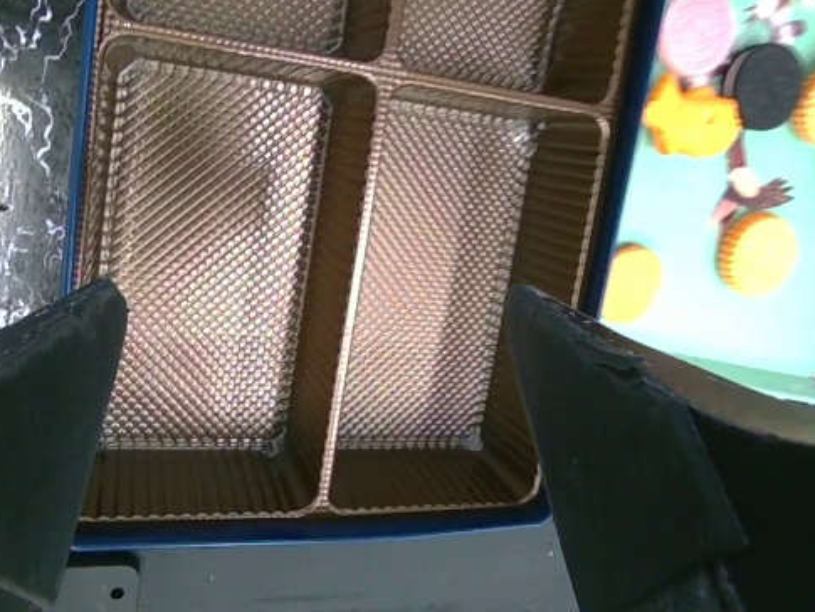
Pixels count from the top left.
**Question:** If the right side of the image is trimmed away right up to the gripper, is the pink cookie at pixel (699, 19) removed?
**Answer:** yes

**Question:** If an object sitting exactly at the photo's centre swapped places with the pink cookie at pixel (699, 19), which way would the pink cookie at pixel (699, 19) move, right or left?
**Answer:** left

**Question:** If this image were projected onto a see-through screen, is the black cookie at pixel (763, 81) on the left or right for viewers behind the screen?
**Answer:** left

